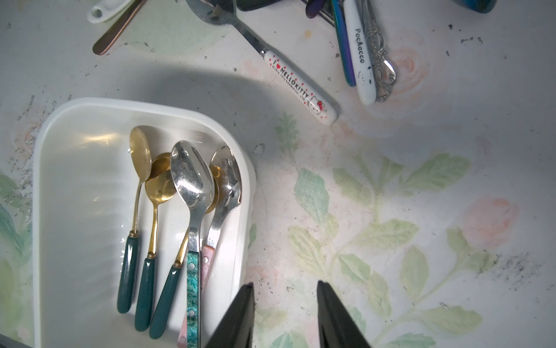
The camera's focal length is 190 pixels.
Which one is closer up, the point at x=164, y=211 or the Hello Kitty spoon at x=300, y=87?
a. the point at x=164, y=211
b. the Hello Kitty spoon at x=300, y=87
b
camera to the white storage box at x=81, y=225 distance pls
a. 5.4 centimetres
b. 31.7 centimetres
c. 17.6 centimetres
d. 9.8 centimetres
c
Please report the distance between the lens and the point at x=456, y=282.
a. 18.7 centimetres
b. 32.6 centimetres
a
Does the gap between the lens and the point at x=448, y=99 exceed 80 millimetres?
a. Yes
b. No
a
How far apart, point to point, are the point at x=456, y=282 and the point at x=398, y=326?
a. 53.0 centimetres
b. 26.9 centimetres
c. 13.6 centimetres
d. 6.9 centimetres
d
